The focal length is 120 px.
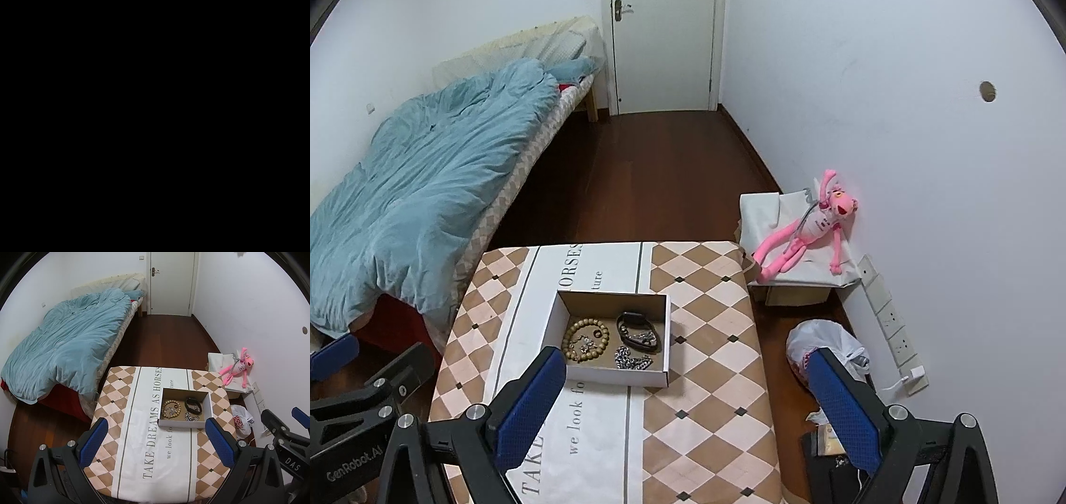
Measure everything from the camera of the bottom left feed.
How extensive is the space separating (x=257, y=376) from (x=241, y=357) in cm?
20.9

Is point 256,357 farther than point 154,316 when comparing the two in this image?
No

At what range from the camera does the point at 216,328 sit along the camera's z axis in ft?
4.281

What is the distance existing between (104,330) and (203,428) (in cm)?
71.8

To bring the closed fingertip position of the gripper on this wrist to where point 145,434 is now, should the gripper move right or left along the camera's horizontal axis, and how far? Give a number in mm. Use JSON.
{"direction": "left", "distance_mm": 35}

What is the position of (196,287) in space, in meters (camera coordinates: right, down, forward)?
(0.778, -1.852, 1.625)

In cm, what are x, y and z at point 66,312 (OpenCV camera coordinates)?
(-129.9, -103.3, 112.4)

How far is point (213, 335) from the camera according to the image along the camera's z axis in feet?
4.575

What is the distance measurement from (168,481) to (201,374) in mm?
476

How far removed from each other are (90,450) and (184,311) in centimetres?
261.3

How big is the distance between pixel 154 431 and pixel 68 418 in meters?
0.888

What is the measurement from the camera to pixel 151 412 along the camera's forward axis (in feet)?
1.414

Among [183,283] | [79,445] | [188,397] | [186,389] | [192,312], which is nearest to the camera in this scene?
[79,445]

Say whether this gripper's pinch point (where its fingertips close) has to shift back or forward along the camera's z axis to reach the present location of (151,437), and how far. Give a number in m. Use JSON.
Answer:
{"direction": "forward", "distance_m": 0.242}

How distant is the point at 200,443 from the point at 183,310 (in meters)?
2.447

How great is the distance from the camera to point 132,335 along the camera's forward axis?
1602 mm

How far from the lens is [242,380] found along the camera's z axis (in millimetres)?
826

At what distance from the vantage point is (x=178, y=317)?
6.985 feet

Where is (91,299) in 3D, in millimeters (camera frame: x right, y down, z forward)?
(-940, -1237, 1247)

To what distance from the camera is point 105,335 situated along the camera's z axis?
0.600 meters

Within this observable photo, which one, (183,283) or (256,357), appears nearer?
(256,357)

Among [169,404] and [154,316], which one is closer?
[169,404]

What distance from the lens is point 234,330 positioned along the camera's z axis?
927 millimetres

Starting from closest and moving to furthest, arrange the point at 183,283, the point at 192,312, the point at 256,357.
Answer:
1. the point at 256,357
2. the point at 183,283
3. the point at 192,312

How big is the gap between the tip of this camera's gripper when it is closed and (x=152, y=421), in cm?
29.5

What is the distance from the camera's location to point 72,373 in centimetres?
39.7

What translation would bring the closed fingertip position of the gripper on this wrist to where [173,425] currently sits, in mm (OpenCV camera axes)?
(60, 107, 249)
